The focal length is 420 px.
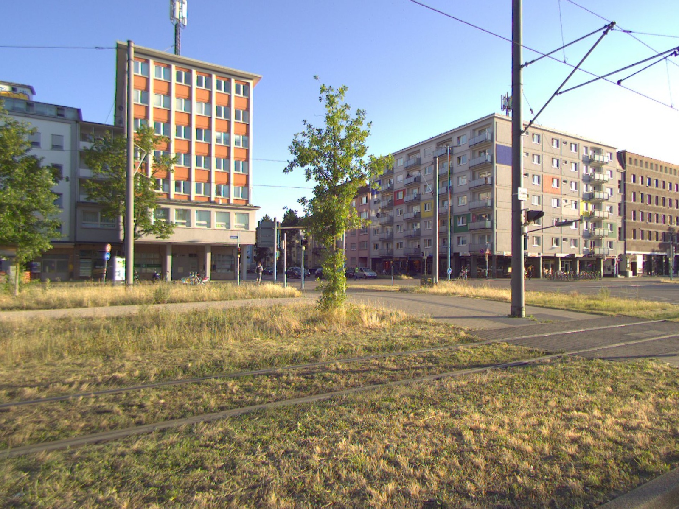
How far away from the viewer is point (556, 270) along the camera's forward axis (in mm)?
60398

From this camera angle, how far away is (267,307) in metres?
12.5

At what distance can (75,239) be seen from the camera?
44784mm

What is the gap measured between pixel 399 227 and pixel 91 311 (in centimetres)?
6356

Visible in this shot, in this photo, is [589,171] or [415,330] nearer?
[415,330]

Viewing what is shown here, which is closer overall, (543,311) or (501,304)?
(543,311)

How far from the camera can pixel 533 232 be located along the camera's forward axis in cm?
5837

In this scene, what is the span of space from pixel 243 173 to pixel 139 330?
4059cm

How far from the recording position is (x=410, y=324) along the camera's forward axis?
390 inches

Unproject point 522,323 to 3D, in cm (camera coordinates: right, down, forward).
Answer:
(448, 164, 1009)

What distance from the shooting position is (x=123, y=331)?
8.72 m

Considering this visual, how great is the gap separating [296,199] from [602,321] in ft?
28.3

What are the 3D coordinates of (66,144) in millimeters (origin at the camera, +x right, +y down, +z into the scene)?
(-29020, -11298, 45438)

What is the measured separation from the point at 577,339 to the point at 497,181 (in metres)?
50.7

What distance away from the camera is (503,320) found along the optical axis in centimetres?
1061

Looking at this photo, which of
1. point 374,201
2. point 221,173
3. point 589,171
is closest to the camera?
point 221,173

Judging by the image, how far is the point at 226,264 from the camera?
2115 inches

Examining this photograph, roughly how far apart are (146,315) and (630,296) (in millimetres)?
17907

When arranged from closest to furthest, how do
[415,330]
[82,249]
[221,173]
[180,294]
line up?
[415,330]
[180,294]
[221,173]
[82,249]

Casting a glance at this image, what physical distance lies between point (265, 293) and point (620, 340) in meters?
12.4

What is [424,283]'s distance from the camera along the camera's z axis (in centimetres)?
2117

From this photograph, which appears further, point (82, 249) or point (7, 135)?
point (82, 249)

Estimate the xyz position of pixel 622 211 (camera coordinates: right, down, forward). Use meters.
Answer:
(48.06, -7.07, 69.63)
